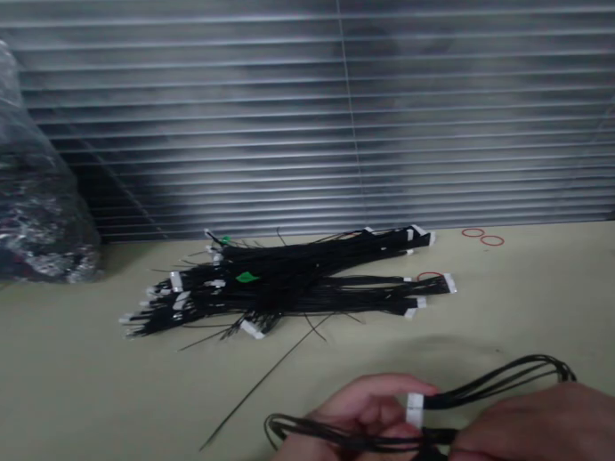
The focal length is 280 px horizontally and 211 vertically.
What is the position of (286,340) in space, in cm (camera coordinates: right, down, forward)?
(-2.1, 14.3, 27.3)

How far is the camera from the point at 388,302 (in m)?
0.294

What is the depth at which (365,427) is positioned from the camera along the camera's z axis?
14.8cm

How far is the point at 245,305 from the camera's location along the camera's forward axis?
334 mm

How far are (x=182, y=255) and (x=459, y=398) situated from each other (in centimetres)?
47.2

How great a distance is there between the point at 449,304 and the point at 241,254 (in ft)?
0.987

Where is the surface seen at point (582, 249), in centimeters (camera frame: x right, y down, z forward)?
(39.8, 3.1, 32.8)

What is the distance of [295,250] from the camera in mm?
423

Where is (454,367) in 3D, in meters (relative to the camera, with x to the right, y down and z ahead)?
(0.123, 0.157, 0.202)

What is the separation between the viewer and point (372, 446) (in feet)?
0.378

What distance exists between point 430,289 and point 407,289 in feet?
0.094

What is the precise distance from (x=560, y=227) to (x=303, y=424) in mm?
533

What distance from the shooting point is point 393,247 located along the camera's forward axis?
1.331 feet

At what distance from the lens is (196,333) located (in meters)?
0.310

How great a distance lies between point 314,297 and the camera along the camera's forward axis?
12.74 inches

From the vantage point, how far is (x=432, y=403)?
12.6 cm
